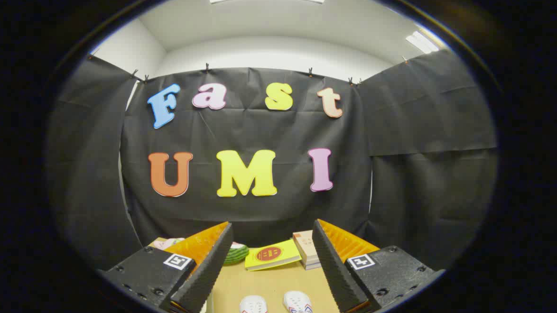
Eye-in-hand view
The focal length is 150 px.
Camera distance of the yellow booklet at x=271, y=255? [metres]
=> Looks like 0.593 metres.
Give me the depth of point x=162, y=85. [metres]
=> Looks like 0.803 metres.
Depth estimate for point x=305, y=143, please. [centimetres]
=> It's 100.4 centimetres away.
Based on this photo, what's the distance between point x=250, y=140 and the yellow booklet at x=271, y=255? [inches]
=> 29.9 inches
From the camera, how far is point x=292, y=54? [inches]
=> Roughly 43.2 inches.
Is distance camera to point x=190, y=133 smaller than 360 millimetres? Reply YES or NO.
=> NO
